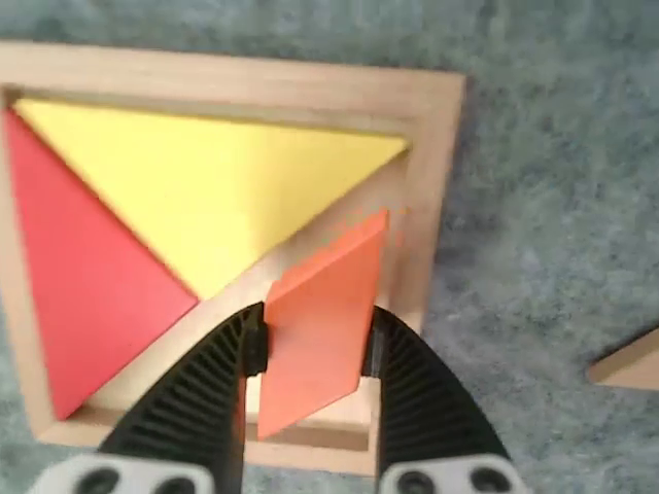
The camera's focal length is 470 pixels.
The surface at (356, 70) is at a depth of 10.9 cm.
The distance between the lens and the yellow triangle near (217, 175) is 12.1 cm.
In the comparison between the surface at (442, 428) and the surface at (36, 167), the closer to the camera is the surface at (442, 428).
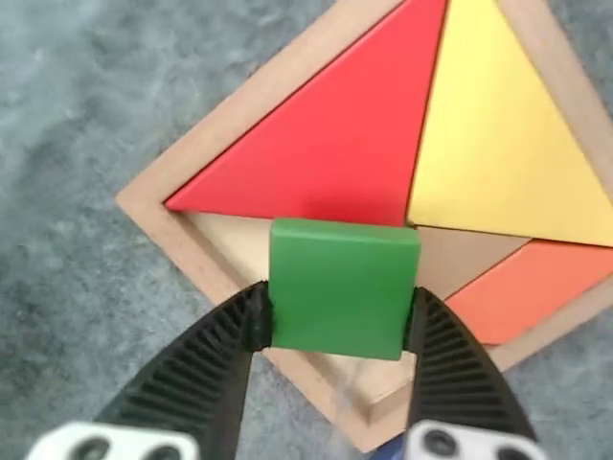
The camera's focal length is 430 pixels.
The red triangle near (326, 154) is at a depth of 12.1 cm.
The distance between the lens and the surface at (320, 171) is 12.3 cm.
In the comparison between the yellow triangle near (488, 144) and the surface at (508, 387), the closer to the camera is the surface at (508, 387).
